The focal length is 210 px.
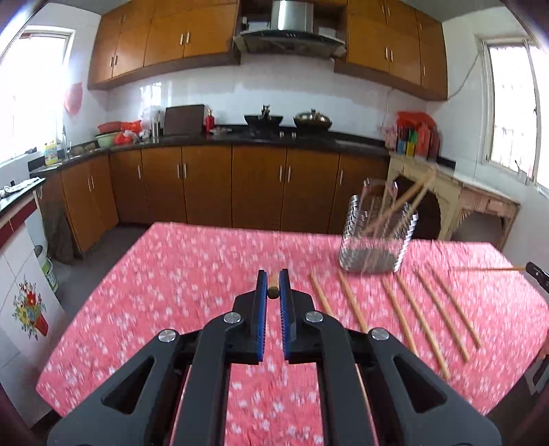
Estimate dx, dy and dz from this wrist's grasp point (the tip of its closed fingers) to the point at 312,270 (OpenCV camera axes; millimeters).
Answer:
(70, 52, 249)

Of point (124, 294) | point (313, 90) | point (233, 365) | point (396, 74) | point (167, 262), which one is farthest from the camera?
point (313, 90)

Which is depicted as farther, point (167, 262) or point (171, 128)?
point (171, 128)

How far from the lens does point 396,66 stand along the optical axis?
1155 mm

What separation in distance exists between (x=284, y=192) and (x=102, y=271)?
140.0cm

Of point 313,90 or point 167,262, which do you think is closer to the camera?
point 167,262

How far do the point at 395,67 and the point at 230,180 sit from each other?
5.386ft

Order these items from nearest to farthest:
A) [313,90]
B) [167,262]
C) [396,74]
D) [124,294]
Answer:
[124,294] < [167,262] < [396,74] < [313,90]

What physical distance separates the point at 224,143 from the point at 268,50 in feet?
3.221

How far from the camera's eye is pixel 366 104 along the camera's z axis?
64.50 inches

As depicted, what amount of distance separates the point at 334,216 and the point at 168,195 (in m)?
1.270

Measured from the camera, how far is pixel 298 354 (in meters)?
0.060

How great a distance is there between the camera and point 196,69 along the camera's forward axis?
4.905ft

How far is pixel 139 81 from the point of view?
148.4 centimetres

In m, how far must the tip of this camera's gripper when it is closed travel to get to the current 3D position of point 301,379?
0.159

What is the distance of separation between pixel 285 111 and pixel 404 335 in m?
1.866

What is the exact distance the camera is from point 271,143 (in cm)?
131.7

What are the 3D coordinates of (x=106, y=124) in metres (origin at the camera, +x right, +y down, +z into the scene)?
(-1.604, -0.945, 1.384)

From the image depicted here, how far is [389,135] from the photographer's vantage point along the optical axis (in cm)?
167.9

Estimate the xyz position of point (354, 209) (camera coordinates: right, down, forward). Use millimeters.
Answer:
(138, -24, 348)

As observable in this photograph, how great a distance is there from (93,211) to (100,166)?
364mm

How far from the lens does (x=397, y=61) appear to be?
1.130 metres

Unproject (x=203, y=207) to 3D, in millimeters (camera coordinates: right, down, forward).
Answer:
(-523, -120, 1524)

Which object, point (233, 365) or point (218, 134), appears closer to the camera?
point (233, 365)

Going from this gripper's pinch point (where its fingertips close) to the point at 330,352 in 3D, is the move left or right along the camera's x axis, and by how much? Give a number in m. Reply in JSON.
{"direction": "right", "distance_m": 0.018}

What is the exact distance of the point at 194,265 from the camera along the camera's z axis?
0.363 metres

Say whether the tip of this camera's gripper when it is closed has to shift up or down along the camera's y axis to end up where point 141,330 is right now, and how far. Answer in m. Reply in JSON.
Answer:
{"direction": "down", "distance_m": 0.111}
